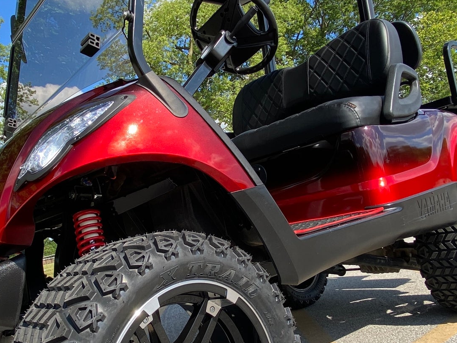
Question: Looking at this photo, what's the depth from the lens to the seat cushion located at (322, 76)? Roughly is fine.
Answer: 221cm

